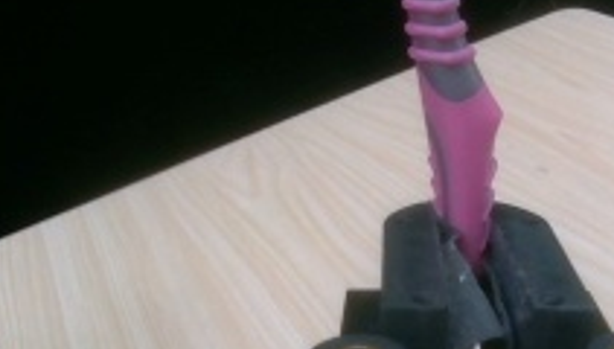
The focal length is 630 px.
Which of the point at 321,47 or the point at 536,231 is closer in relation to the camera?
the point at 536,231

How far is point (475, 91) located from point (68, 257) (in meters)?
0.37

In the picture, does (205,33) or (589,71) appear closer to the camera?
(589,71)

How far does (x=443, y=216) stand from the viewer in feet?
0.31

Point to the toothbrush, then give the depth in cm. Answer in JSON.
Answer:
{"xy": [446, 111], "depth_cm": 8.7}

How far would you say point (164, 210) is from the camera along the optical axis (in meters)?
0.43

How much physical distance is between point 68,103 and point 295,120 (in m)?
0.38

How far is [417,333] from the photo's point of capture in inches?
2.88

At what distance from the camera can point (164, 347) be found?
1.072ft

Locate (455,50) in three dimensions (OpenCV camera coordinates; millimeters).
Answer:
(20, -17, 85)

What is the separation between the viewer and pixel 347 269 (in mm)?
342

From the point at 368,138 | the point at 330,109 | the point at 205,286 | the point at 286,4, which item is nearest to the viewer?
the point at 205,286

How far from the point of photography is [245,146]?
18.56 inches

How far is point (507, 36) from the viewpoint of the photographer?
0.53 metres

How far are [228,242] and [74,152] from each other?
18.48 inches

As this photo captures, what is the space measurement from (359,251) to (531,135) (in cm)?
14.7

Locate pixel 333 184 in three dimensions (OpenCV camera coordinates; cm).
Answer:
(1.8, 0.7, 40.9)

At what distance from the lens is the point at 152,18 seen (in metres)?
0.77
